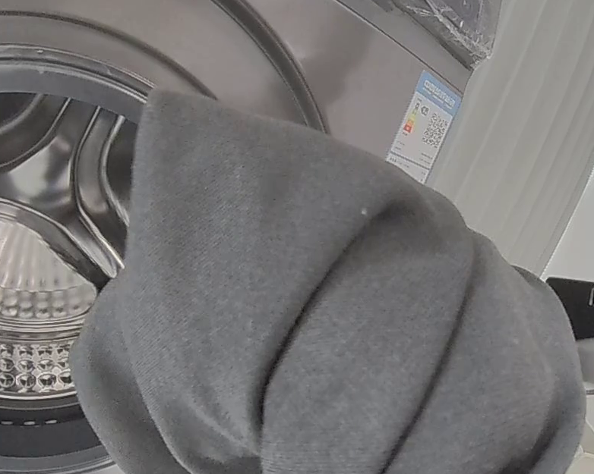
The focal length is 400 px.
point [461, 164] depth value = 116.3 centimeters
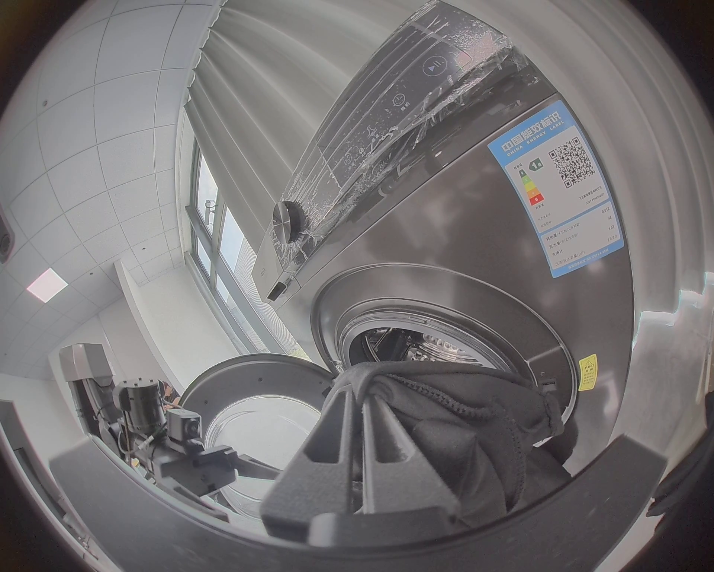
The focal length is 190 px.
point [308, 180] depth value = 20.3 centimeters
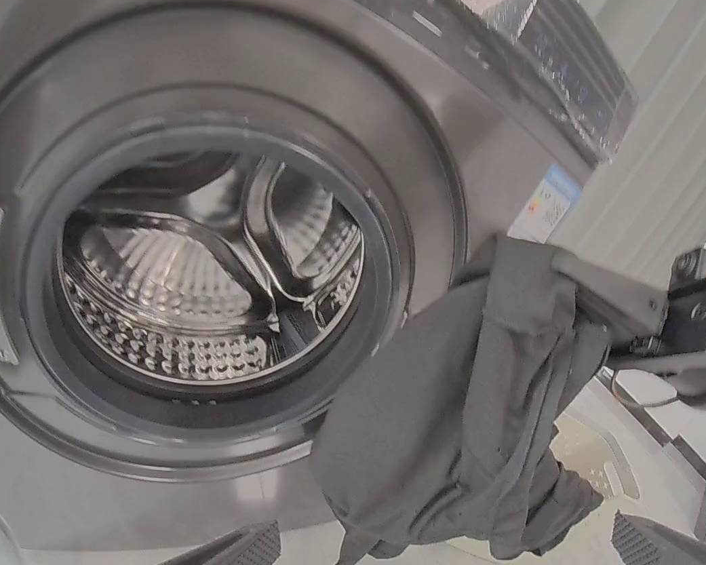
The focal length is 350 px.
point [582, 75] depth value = 24.5 centimeters
